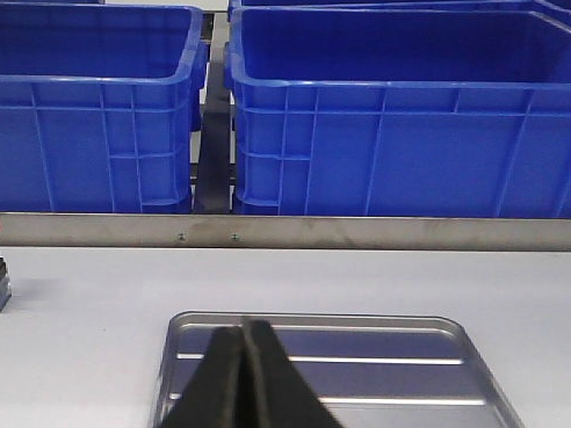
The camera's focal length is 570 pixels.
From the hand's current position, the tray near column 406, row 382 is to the right.
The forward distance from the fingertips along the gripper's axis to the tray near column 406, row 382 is 24.5 centimetres.
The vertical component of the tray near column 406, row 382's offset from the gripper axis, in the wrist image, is 18.7 centimetres down.
